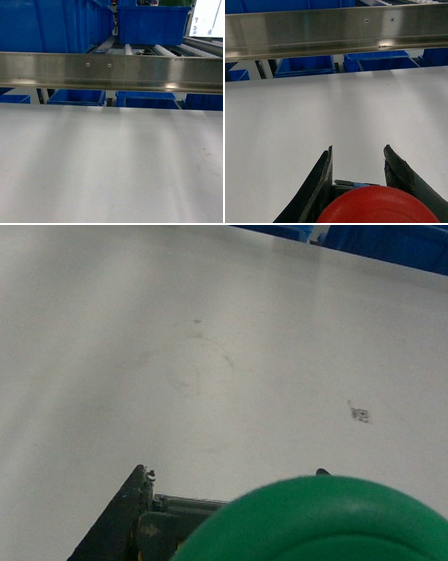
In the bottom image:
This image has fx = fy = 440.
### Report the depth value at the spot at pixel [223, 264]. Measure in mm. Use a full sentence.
From the viewpoint of this photo, the spot at pixel [223, 264] is 466 millimetres away.

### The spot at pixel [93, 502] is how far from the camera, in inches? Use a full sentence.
Measured from the camera, the spot at pixel [93, 502] is 10.9 inches away.

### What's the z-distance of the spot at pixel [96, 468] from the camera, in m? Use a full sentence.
From where the picture was taken, the spot at pixel [96, 468] is about 0.292 metres away.

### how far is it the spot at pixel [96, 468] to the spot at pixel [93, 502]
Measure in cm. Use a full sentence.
The spot at pixel [93, 502] lies at a distance from the spot at pixel [96, 468] of about 2.5 centimetres.

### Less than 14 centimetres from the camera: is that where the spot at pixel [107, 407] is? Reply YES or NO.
NO

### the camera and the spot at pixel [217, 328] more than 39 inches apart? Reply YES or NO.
NO

